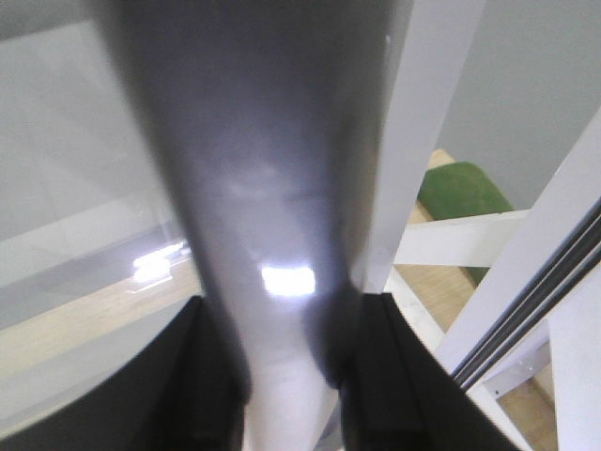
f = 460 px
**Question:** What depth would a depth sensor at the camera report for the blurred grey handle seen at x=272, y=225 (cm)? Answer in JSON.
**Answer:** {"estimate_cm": 7.0}

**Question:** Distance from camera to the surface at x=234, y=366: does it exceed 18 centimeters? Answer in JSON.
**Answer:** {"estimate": false}

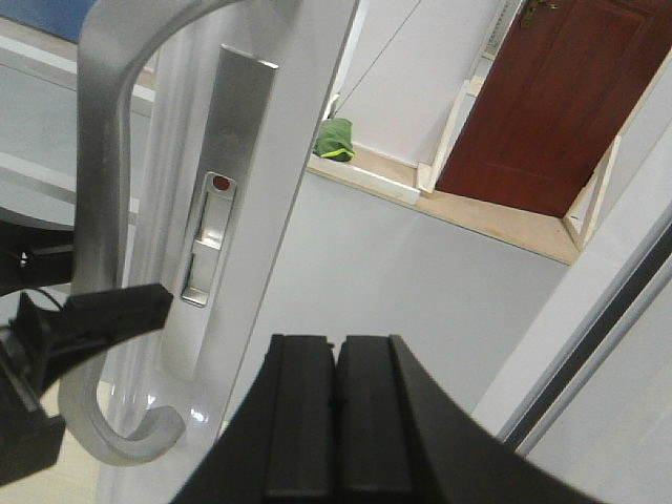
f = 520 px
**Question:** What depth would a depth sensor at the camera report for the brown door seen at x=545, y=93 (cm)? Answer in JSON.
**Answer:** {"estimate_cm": 259.3}

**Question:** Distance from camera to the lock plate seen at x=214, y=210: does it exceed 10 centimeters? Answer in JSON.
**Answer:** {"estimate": true}

